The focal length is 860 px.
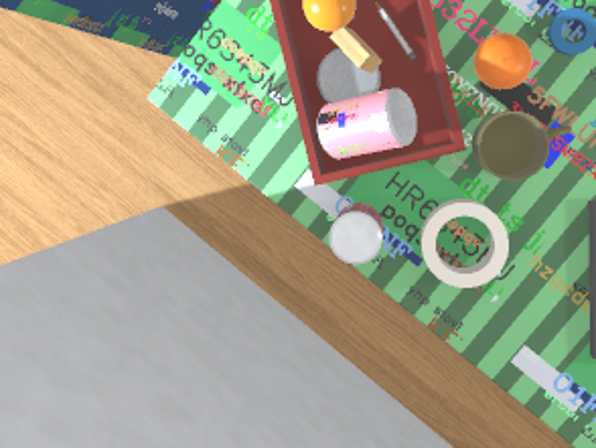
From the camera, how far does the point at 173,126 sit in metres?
2.043

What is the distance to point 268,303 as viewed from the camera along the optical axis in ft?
6.571

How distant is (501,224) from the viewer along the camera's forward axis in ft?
3.702

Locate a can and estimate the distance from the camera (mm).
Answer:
[357,234], 1076 mm

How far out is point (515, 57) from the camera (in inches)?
42.61

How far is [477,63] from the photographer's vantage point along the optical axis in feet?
3.629

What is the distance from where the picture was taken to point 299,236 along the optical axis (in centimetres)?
204.1

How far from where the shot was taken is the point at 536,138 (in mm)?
1149

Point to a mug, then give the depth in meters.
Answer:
[513,144], 1.157 meters

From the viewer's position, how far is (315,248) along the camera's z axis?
2.040 m
